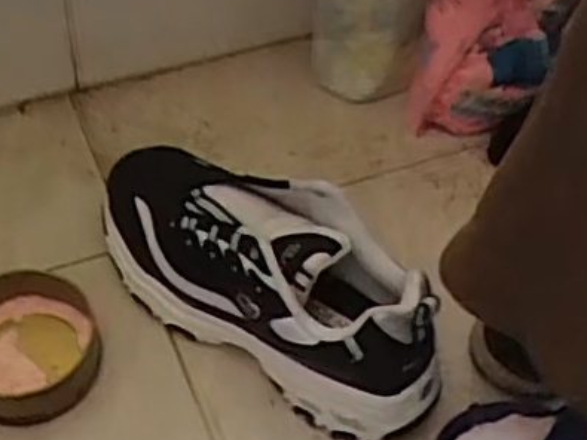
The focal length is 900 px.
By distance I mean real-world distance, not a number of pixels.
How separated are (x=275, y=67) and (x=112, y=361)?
0.982 feet

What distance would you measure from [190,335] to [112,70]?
0.398m

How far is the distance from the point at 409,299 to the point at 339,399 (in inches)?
3.27

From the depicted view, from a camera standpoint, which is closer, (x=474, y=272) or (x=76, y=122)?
(x=474, y=272)

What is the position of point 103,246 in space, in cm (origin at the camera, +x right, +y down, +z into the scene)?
(-13.9, 1.9, 65.5)

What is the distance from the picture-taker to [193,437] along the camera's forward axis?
59.0 centimetres

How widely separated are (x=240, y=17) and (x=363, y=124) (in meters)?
0.151

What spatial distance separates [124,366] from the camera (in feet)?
1.996

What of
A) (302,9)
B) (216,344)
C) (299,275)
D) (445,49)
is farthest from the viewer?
(302,9)

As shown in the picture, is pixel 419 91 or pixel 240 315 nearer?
pixel 240 315

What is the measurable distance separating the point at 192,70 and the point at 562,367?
400 mm

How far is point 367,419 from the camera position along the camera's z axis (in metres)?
0.560

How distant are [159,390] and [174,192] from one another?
0.440 ft

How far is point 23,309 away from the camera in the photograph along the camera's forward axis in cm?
62.3

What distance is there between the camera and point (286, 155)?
0.739 meters

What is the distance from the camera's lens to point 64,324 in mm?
625

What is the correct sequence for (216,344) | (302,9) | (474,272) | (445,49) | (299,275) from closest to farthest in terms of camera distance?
(474,272)
(299,275)
(216,344)
(445,49)
(302,9)

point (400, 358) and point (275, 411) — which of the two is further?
point (275, 411)

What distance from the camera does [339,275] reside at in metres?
0.584

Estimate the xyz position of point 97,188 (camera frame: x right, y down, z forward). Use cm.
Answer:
(-15.5, -2.5, 71.1)

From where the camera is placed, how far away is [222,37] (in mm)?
850

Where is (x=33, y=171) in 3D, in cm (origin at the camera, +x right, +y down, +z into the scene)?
(-20.7, -3.8, 71.2)

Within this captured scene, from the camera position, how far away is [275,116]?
0.745m
